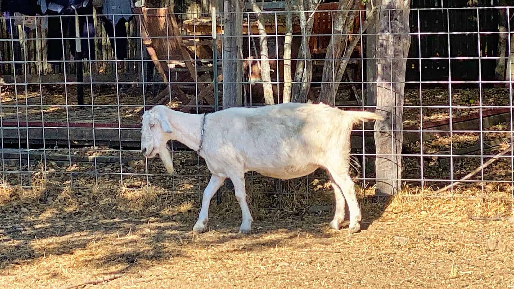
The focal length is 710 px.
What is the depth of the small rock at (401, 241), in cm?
571.9
